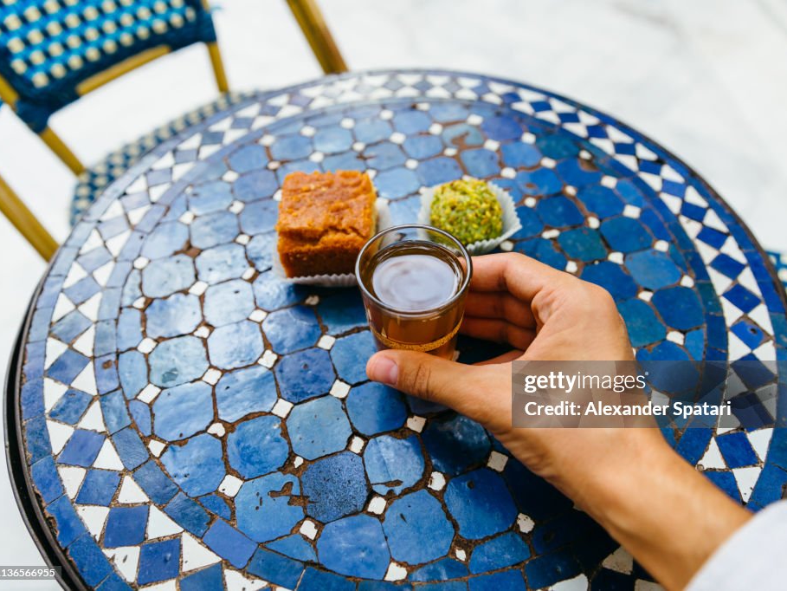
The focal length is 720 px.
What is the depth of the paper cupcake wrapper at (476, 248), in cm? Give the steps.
Opposite edges: (417, 220), (520, 220)
Physical size ≈ 6.9 cm
Size in the image = 520 - 417 = 103 px
Depth = focal length * physical size / size in the image = 720 * 6.9 / 103 = 48.2 cm
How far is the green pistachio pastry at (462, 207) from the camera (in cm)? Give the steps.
Opposite edges: (429, 211), (502, 211)
Physical size ≈ 4.7 cm
Size in the image = 502 - 429 = 73 px
Depth = focal length * physical size / size in the image = 720 * 4.7 / 73 = 46.4 cm
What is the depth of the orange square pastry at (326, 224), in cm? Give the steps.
Opposite edges: (326, 171), (326, 275)
Physical size ≈ 6.5 cm
Size in the image = 275 - 171 = 104 px
Depth = focal length * physical size / size in the image = 720 * 6.5 / 104 = 45.0 cm
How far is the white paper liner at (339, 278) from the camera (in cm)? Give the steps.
Opposite edges: (274, 272), (390, 213)
Physical size ≈ 8.4 cm
Size in the image = sqrt((390 - 274)^2 + (272 - 213)^2) = 130 px
Depth = focal length * physical size / size in the image = 720 * 8.4 / 130 = 46.5 cm
